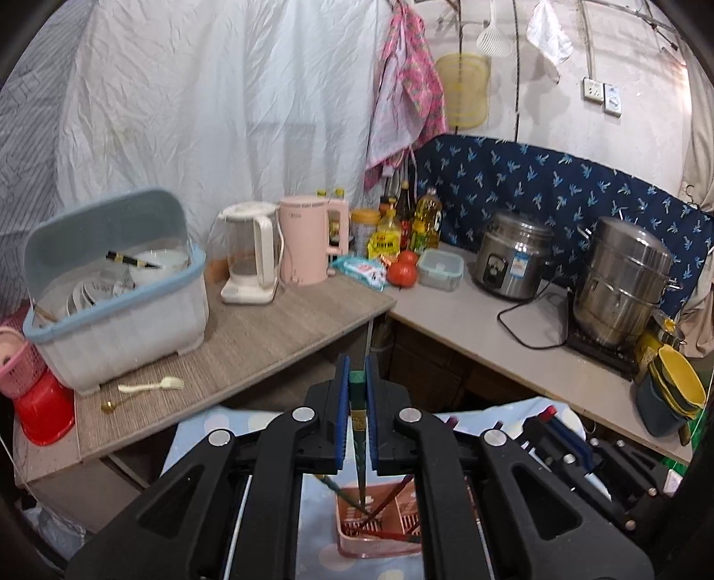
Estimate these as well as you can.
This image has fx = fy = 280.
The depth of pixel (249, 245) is 67.4 centimetres.
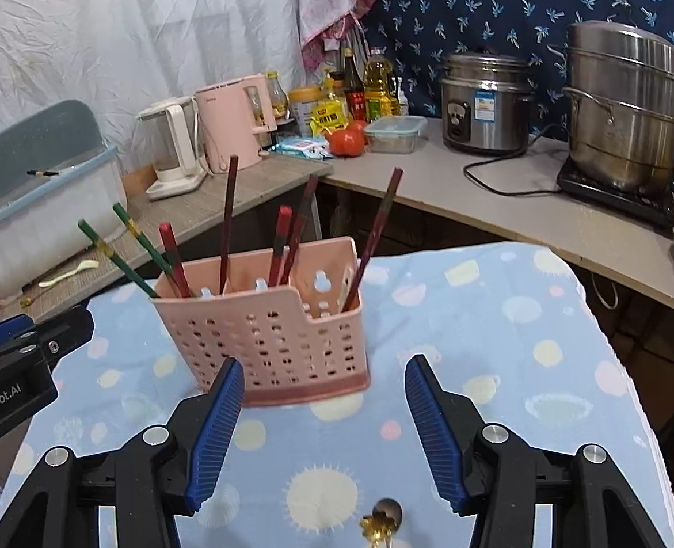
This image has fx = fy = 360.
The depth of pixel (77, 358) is 42.4 centimetres.
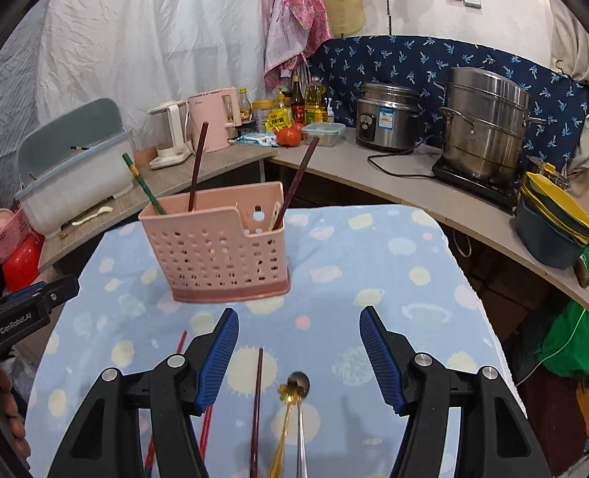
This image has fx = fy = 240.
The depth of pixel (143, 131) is 74.6 centimetres.
